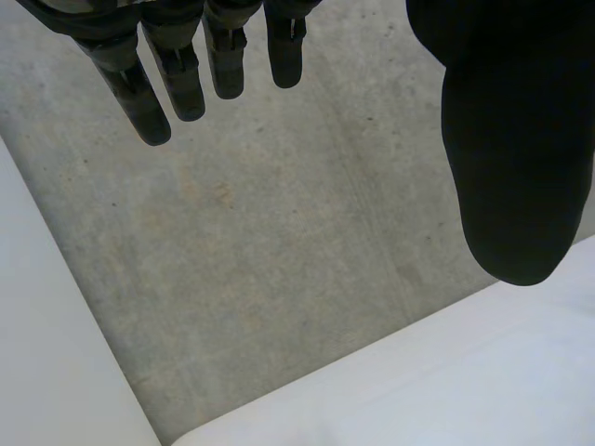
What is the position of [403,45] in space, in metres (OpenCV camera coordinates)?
(0.209, -0.362, 0.724)

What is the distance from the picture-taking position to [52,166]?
66.2cm

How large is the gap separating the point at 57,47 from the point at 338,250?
2.101 feet

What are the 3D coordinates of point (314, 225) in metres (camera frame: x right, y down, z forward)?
(0.032, -0.002, 0.730)

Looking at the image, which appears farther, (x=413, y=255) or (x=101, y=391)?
(x=413, y=255)

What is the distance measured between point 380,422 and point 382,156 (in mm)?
478

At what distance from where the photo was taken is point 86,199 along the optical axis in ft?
2.209

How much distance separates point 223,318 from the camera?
0.721 m

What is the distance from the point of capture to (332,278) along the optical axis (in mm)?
742

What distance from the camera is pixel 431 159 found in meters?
0.749

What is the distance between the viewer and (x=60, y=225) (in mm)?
671

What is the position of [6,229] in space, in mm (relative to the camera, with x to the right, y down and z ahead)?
(-447, 4, 552)

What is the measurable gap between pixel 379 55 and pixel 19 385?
30.87 inches

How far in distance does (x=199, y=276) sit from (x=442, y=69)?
64.2 centimetres

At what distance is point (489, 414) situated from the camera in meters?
0.486

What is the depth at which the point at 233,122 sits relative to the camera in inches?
27.41

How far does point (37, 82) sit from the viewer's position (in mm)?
649

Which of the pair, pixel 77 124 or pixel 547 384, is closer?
pixel 547 384

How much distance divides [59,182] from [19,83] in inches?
7.34

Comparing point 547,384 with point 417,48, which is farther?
point 417,48

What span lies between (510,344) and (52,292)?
2.477 feet
